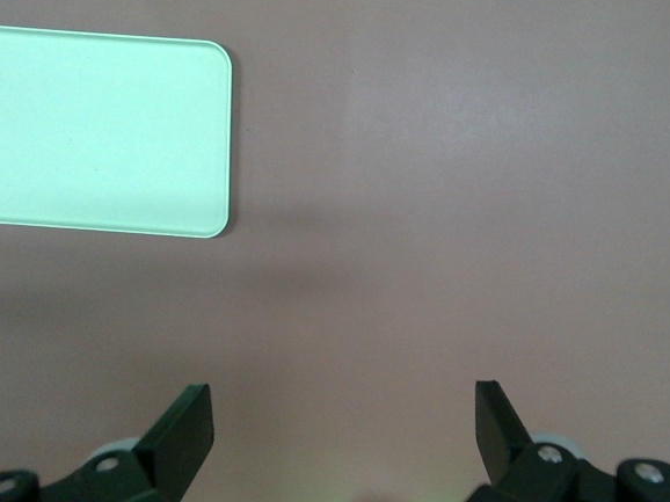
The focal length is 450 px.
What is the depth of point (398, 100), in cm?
60.5
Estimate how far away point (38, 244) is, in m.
0.649
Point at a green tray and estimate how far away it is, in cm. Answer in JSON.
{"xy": [114, 122], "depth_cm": 61.4}
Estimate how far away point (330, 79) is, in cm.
60.3
